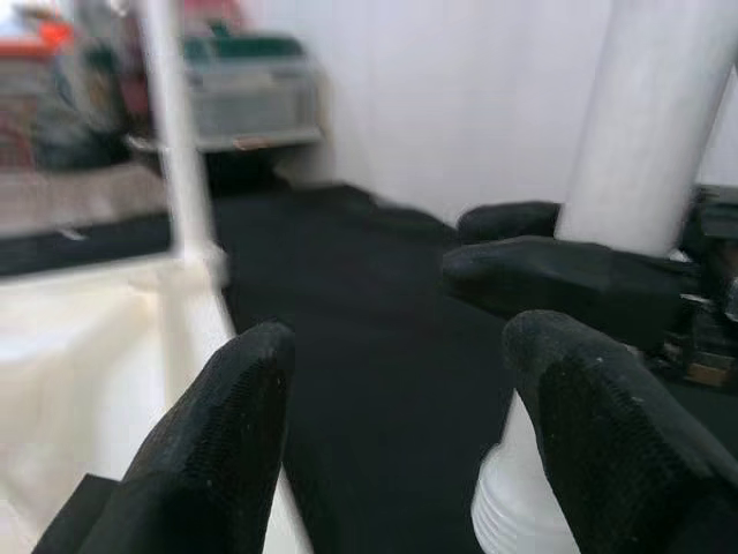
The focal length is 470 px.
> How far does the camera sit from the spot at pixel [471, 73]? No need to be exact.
Around 69 cm.
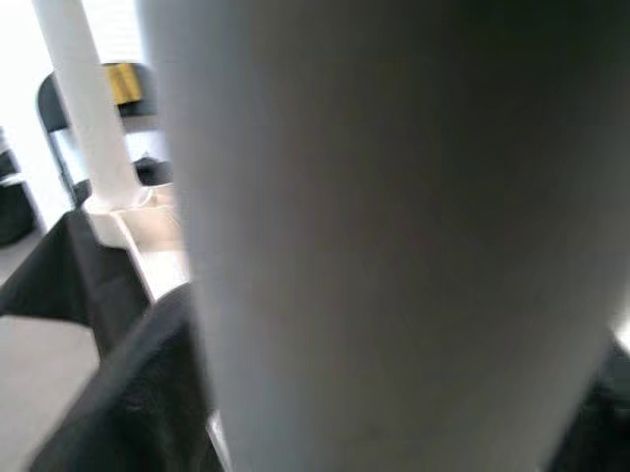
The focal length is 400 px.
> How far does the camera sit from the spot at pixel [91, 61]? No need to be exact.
Around 31 cm.
